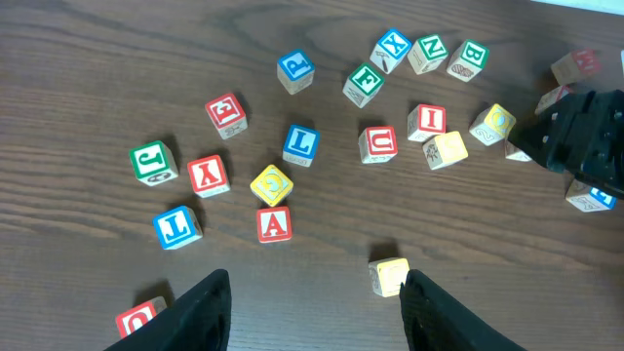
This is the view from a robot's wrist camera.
Which is farther from the spot the photo was taken from, pixel (233, 68) or pixel (267, 331)?
pixel (233, 68)
Which is farther from the spot the photo was taken from, pixel (254, 326) or pixel (420, 151)?
pixel (420, 151)
Which is farther from the spot the photo was taken from, pixel (268, 152) or pixel (570, 25)?
pixel (570, 25)
So how far away from us is pixel (44, 128) in this picture? (Unit: millimetres) Number only.
313
Could you work out the distance between pixel (267, 331) and pixel (570, 25)? (Unit: millimetres) Number only.
541
